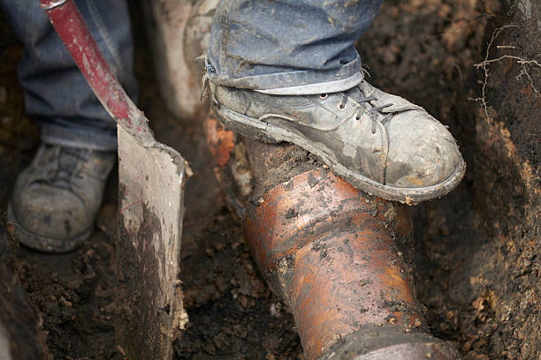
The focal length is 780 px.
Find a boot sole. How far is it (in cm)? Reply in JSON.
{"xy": [331, 161], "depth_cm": 88.2}
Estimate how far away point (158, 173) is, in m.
0.846
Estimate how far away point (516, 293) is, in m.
0.949
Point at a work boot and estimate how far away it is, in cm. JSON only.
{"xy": [354, 138], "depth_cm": 86.9}
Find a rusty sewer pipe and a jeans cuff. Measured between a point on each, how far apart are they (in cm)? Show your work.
Rusty sewer pipe: pixel (331, 256), depth ~ 85.0 cm
Jeans cuff: pixel (295, 80), depth ~ 87.2 cm
Difference in the image plane ~ 19.7 cm
Depth difference = 87.2 - 85.0 = 2.2 cm
Total distance = sqrt(difference in the image plane**2 + depth difference**2) = sqrt(19.7**2 + 2.2**2) = 19.8 cm
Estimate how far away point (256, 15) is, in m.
0.858
